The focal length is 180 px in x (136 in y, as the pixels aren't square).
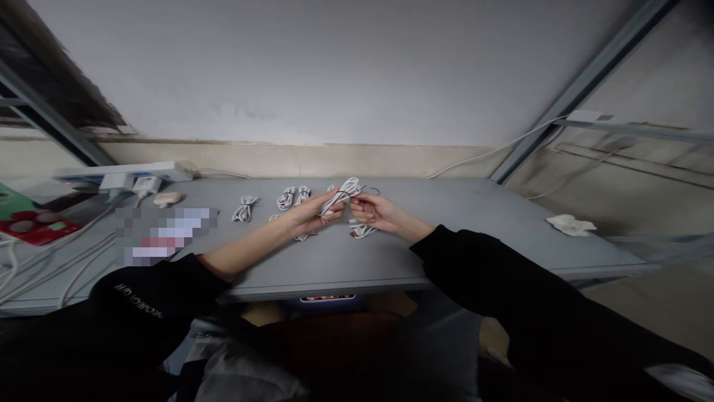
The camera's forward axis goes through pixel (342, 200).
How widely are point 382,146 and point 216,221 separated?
0.47 m

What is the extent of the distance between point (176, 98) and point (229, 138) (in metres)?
0.13

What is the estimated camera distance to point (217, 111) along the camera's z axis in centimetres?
40.0

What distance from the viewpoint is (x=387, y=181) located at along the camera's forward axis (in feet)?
1.78

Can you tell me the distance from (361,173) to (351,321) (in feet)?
2.01

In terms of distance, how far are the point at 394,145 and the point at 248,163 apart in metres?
0.42

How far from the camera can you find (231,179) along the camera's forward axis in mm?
513

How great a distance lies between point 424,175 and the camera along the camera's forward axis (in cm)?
56.5

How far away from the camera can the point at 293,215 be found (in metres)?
0.26

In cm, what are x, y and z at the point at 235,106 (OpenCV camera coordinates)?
(-24.1, -28.2, 39.6)

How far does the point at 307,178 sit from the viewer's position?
547 mm

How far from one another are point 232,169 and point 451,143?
2.068 feet

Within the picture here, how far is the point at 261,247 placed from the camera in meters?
0.24

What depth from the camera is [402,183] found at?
53.6cm

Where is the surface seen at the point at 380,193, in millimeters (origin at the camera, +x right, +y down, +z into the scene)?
(102, -30, 477)

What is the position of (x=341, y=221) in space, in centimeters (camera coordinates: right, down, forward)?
(-0.3, 5.5, 35.7)

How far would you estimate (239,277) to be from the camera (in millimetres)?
240
